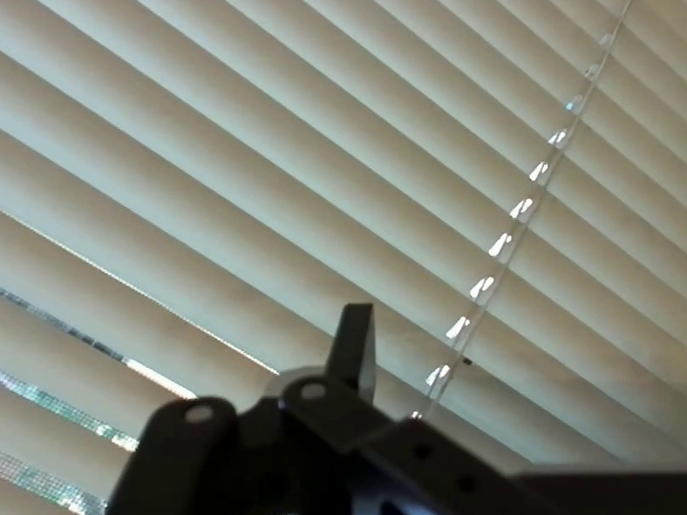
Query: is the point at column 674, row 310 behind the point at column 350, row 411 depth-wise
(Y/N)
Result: Y
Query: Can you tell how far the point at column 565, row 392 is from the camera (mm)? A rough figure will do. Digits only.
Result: 238
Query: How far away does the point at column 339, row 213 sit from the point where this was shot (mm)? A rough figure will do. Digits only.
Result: 225
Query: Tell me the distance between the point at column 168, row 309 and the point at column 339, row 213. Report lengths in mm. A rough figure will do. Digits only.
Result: 64
